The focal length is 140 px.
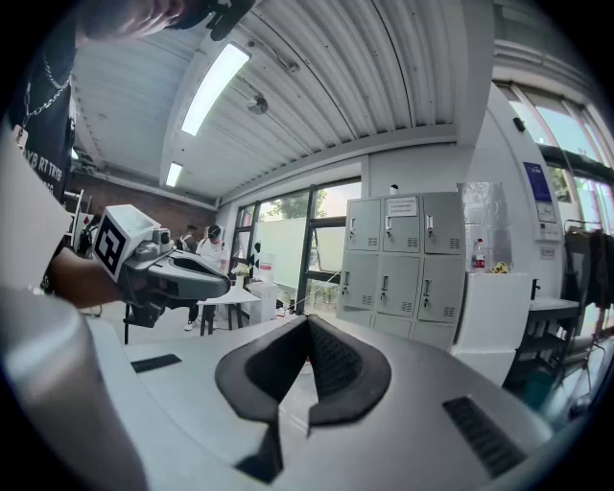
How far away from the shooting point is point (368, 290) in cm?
102.4

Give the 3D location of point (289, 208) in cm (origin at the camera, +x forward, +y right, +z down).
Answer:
(286.0, -39.3, -72.6)

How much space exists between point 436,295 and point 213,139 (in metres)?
3.223

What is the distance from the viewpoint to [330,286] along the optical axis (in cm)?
218.2

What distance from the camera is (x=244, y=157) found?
2.255 m

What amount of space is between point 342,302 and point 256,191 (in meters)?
3.023

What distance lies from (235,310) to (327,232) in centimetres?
253.5

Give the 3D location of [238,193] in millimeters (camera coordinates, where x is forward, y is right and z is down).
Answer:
(3468, -1843, -1346)

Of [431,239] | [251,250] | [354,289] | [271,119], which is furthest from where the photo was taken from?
[251,250]

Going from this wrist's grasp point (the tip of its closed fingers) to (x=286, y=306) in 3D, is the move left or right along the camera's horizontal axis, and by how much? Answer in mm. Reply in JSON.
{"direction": "left", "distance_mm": 382}

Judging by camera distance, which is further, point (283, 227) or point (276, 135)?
point (283, 227)

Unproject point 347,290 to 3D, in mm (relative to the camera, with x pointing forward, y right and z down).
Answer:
(1090, 307, 360)

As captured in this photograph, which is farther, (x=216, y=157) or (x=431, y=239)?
(x=216, y=157)

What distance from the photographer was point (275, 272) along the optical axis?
2807 millimetres

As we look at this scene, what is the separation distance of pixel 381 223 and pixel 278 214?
2.370m

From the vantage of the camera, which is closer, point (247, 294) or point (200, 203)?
point (247, 294)

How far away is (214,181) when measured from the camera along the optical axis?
315.4cm

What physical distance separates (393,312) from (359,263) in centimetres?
44.3

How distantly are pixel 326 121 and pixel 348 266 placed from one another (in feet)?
5.640

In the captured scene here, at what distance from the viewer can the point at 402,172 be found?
1.384 m

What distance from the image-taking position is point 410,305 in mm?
835

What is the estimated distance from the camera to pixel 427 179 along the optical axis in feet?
3.964

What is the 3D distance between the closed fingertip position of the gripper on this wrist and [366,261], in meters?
1.060

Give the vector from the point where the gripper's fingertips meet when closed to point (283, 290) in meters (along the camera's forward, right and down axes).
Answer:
(2.535, -0.469, 0.810)

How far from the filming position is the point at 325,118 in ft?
4.662

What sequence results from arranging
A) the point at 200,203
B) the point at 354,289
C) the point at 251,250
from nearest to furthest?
the point at 354,289, the point at 251,250, the point at 200,203

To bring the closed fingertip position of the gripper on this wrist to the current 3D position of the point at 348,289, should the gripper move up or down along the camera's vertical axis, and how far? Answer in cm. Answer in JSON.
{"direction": "down", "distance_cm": 29.9}
